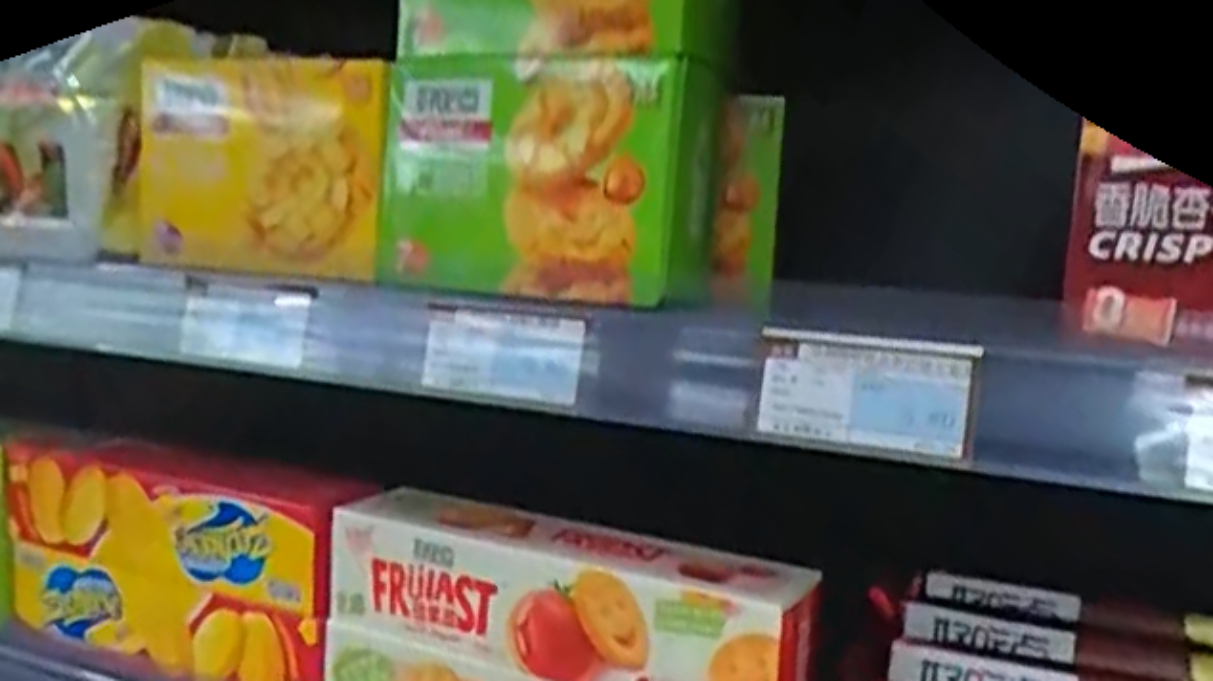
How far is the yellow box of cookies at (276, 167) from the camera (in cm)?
53.0
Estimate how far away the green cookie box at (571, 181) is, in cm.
47.7
